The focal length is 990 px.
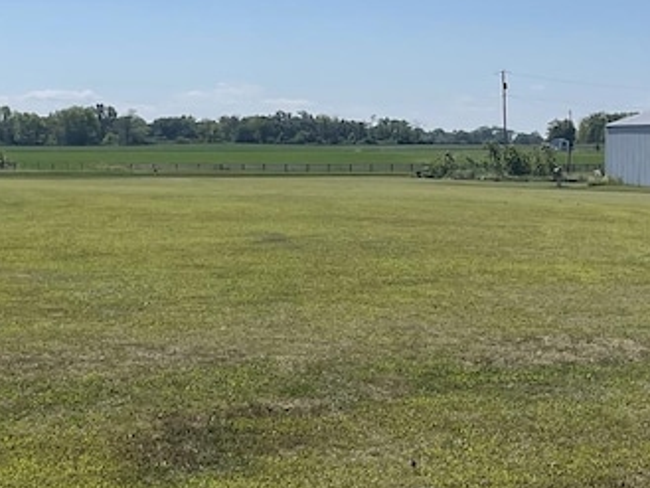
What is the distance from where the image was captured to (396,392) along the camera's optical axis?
29.8 feet

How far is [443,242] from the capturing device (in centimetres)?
2193

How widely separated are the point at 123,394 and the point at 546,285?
8768 millimetres

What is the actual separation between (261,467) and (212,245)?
13.7 meters

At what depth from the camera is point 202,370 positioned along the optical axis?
969 cm

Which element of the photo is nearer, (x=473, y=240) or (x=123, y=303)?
(x=123, y=303)

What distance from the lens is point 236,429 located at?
25.9ft

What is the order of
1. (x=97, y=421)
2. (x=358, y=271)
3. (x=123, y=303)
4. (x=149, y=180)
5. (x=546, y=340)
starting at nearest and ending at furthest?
(x=97, y=421), (x=546, y=340), (x=123, y=303), (x=358, y=271), (x=149, y=180)

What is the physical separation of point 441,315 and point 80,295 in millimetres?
5179

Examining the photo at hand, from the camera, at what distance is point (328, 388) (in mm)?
9181

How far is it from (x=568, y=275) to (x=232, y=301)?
630 centimetres

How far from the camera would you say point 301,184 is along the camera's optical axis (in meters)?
54.4

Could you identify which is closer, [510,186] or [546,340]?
[546,340]

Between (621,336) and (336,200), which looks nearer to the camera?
(621,336)

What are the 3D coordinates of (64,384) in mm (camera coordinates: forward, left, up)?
(9098, 2402, -1288)

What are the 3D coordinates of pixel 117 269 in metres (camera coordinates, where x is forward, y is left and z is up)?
(16.87, 3.57, -0.44)

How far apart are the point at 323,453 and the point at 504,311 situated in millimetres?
6457

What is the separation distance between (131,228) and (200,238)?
2932 millimetres

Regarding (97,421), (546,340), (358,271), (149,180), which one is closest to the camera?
(97,421)

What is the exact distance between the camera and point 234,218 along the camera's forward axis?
27.3m

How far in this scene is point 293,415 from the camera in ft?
27.2

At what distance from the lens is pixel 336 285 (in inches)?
606

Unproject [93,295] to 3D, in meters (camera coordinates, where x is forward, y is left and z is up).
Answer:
(14.17, 3.33, -0.74)
